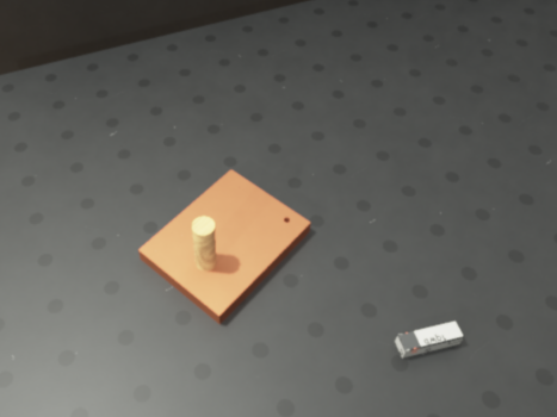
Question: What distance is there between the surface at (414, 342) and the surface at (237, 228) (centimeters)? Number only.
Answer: 20.4

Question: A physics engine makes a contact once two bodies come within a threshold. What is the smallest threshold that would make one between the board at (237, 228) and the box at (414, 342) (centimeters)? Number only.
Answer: 13.6

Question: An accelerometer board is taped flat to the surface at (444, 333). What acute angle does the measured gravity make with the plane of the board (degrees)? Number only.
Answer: 90

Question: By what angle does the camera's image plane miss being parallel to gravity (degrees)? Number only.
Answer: 53

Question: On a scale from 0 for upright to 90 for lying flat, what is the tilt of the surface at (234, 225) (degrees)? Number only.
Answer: 90

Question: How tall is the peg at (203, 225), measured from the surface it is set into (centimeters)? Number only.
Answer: 6.3

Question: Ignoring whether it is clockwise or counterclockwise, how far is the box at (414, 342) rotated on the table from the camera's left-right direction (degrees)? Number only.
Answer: 17

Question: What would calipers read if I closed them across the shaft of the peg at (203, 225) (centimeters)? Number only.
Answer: 2.1

